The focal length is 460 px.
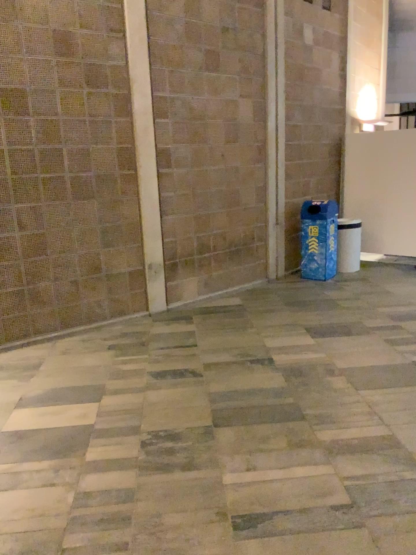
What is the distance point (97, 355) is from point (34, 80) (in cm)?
248

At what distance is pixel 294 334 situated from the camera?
4.33 meters

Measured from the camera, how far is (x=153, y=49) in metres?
4.66

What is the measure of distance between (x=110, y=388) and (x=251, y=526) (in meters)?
1.68

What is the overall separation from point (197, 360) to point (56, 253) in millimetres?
1735

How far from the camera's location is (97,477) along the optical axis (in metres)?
2.46

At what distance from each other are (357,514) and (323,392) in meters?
1.14

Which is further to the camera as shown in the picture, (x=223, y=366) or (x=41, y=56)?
(x=41, y=56)

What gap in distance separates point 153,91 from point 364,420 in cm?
369

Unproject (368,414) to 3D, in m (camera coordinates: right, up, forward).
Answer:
(1.03, -0.91, 2.92)

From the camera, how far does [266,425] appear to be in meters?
2.88

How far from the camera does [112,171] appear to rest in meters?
4.61

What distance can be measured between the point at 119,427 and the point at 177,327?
5.87 ft

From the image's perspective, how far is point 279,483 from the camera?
2.35 meters

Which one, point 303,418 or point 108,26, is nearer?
point 303,418

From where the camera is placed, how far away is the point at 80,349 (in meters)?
4.22

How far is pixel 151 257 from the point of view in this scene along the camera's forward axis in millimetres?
4949

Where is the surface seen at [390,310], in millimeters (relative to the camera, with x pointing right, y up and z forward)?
(1892, -399, 4754)

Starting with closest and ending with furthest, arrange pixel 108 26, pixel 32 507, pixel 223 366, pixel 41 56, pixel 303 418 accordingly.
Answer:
pixel 32 507 < pixel 303 418 < pixel 223 366 < pixel 41 56 < pixel 108 26

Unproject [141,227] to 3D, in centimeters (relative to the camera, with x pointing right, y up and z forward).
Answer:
(-69, 46, 482)

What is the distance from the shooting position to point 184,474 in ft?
8.05

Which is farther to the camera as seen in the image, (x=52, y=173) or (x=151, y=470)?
(x=52, y=173)

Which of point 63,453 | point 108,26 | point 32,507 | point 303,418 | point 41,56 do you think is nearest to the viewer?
point 32,507
